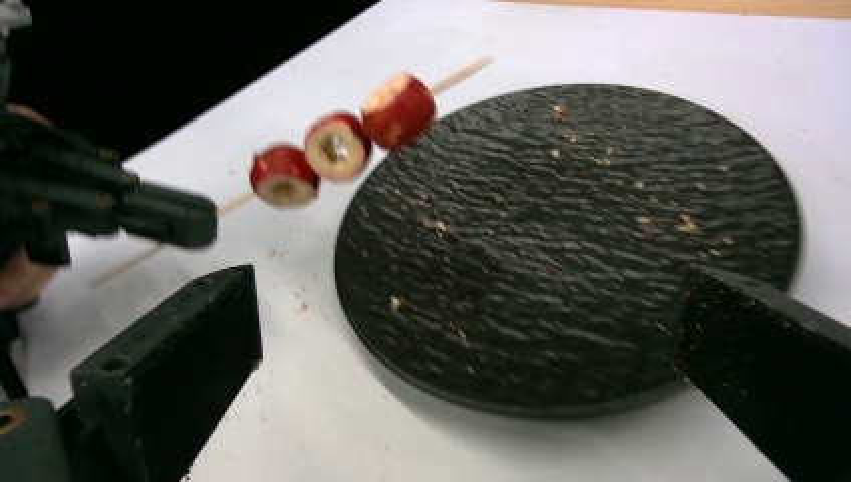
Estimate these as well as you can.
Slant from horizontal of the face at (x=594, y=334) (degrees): 12
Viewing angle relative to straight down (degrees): 46
